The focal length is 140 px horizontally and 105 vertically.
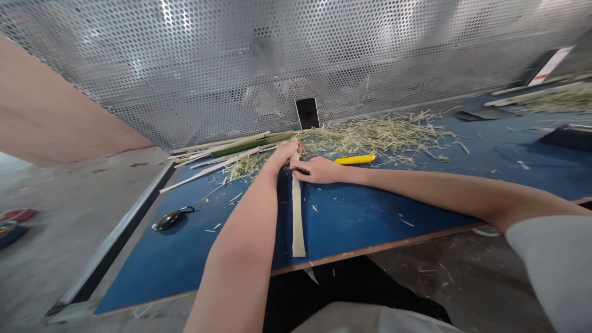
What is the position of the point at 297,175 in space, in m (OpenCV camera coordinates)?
(0.012, 0.030, 0.352)

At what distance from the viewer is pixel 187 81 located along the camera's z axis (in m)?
0.443

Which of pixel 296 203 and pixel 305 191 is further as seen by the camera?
pixel 305 191

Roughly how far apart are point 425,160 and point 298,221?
0.407 m

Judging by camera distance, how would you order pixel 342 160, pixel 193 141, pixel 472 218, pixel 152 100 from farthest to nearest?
pixel 193 141
pixel 152 100
pixel 342 160
pixel 472 218

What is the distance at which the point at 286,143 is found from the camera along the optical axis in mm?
446

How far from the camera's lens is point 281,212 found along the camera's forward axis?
0.326 m

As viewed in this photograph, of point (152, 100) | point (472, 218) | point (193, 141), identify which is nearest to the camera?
point (472, 218)

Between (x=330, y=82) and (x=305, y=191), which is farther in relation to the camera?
(x=330, y=82)

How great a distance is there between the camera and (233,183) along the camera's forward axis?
42.8 cm

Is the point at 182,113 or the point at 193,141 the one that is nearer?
the point at 182,113

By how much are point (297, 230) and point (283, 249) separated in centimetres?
4.8

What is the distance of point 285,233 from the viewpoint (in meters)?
0.285

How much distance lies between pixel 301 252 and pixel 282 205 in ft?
0.415

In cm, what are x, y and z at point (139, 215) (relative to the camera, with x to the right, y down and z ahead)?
(-45.7, 19.4, 42.5)

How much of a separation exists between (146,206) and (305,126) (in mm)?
665

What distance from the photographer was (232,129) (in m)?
0.612

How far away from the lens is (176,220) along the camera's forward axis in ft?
1.135

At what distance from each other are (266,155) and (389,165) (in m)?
0.387

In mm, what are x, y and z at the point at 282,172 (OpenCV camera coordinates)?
(-30, 27, 437)

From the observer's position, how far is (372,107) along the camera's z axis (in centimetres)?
67.8

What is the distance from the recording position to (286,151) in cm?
42.3

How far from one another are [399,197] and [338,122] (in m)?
0.497
